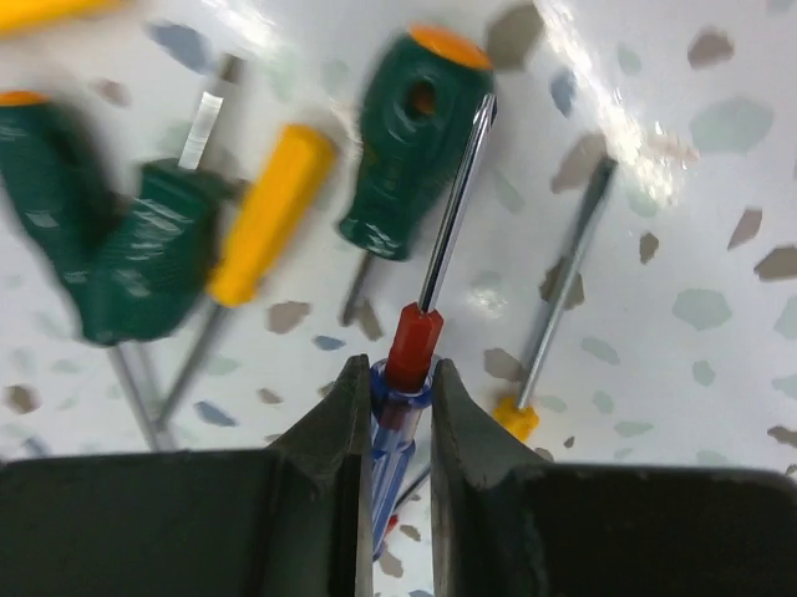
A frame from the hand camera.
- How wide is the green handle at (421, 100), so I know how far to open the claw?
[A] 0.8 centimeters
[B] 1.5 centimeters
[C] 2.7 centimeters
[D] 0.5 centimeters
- [C] 2.7 centimeters
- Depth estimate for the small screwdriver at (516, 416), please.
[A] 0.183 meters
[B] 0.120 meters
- [A] 0.183 meters
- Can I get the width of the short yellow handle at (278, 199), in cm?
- 1.7 centimeters
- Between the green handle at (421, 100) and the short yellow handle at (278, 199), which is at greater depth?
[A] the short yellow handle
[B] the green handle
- [A] the short yellow handle
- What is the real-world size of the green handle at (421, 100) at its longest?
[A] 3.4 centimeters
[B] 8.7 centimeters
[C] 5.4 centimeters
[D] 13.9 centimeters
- [C] 5.4 centimeters
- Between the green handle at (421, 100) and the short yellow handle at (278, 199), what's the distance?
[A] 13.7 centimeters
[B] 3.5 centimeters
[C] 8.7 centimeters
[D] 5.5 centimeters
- [D] 5.5 centimeters
